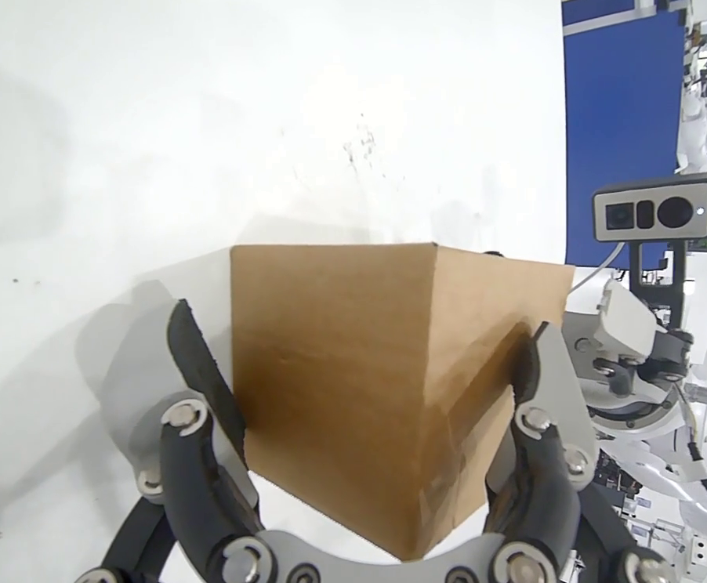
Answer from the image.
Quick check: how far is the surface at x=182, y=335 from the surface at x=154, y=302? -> About 2.1 centimeters.
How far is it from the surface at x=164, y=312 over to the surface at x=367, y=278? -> About 6.7 centimeters.
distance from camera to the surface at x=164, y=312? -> About 11.6 centimeters.
